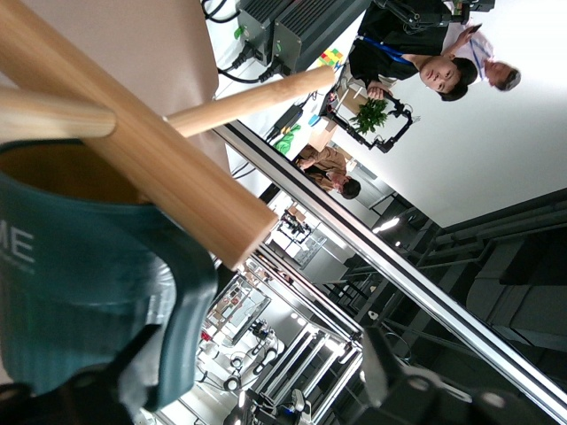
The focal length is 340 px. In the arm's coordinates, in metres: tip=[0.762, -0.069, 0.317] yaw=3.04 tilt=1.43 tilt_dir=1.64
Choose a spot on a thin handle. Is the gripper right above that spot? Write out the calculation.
Thin handle: pixel (30, 115)
Spot straight below the gripper: left of the picture
Gap right in the picture ≈ 0.028 m
Gap up in the picture ≈ 0.094 m
Picture right, in the arm's axes = (cos(yaw), sin(yaw)) = (cos(3.04), sin(3.04)) = (-0.995, 0.101)
Picture up, in the arm's axes = (-sin(yaw), cos(yaw)) = (-0.101, -0.995)
Move = gap right * picture right + gap up * picture up = 0.028 * (-0.995, 0.101) + 0.094 * (-0.101, -0.995) = (-0.037, -0.091) m
New position = tip + move = (0.762, -0.069) + (-0.037, -0.091) = (0.725, -0.160) m
Length of the move = sqrt((-0.037)^2 + (-0.091)^2) = 0.098 m
Lined up (within 0.02 m)? 0.098 >= 0.02, so no
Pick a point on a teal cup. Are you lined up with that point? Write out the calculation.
Teal cup: pixel (97, 266)
Spot straight below the gripper: left of the picture
Gap right in the picture ≈ -0.005 m (as if seen from straight overhead; perspective puts the point's pixel right of the landing spot)
Gap up in the picture ≈ 0.049 m
Picture right, in the arm's axes = (cos(yaw), sin(yaw)) = (cos(3.04), sin(3.04)) = (-0.995, 0.101)
Picture up, in the arm's axes = (-sin(yaw), cos(yaw)) = (-0.101, -0.995)
Move = gap right * picture right + gap up * picture up = -0.005 * (-0.995, 0.101) + 0.049 * (-0.101, -0.995) = (0.000, -0.049) m
New position = tip + move = (0.762, -0.069) + (0.000, -0.049) = (0.762, -0.118) m
Length of the move = sqrt(0.000^2 + (-0.049)^2) = 0.049 m
Lined up (within 0.02 m)? 0.049 >= 0.02, so no
